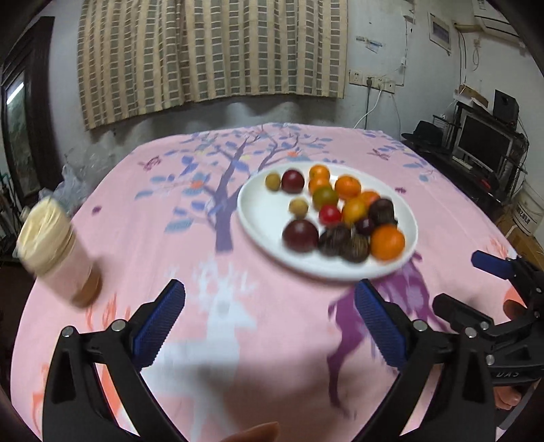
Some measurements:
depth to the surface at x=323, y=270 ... 18.5 cm
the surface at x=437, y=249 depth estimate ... 24.0 cm
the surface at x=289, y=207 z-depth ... 29.0 cm
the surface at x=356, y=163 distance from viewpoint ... 45.3 cm
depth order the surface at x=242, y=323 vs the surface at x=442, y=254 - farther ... The surface at x=442, y=254
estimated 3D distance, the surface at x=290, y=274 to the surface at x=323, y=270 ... 4.7 cm
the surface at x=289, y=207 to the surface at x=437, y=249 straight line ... 24.1 cm
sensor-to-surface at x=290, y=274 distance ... 22.2 cm
